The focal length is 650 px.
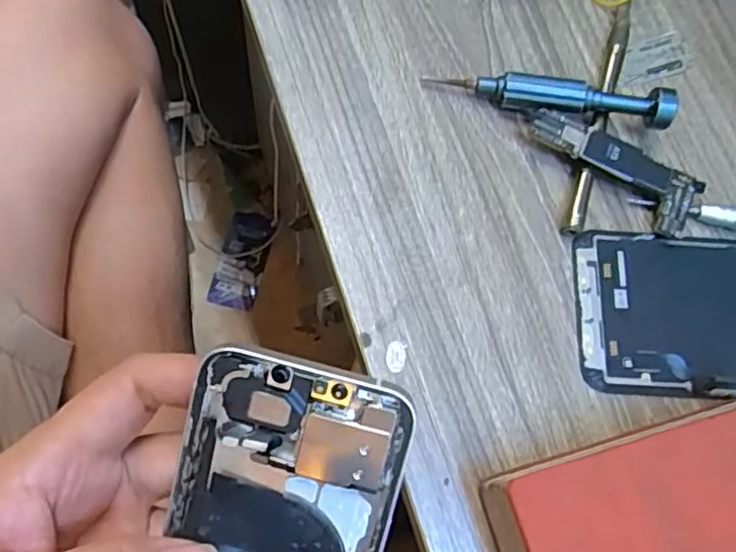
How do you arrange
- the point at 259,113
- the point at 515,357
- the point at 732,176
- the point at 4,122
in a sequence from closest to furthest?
the point at 515,357
the point at 732,176
the point at 4,122
the point at 259,113

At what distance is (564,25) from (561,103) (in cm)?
5.5

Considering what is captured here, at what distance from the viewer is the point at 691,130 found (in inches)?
11.69

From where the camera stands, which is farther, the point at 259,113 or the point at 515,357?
the point at 259,113

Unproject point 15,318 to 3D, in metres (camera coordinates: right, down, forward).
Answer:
(-0.209, 0.025, 0.386)

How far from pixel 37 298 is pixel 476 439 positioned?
0.283m

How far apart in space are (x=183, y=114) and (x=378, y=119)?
882mm

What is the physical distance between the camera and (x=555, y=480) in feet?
0.678

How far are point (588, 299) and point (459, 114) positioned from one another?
3.87 inches

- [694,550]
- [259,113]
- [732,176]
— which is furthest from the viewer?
[259,113]

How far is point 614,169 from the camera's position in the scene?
10.88 inches

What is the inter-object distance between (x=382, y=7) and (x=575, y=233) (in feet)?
0.449

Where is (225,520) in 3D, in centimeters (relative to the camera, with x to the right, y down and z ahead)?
(-4.8, 8.3, 22.1)

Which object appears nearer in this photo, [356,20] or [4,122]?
[356,20]

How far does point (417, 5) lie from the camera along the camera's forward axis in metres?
0.306

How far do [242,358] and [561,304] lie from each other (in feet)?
0.443

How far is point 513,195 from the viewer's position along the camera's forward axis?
280 mm

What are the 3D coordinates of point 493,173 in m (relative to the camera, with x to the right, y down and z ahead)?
(0.054, -0.044, 0.282)

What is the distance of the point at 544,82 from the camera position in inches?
10.99

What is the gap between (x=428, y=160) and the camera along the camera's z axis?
28.2 centimetres

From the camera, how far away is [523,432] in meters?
0.250

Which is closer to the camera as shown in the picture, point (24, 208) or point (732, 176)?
point (732, 176)

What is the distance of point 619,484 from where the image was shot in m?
0.205
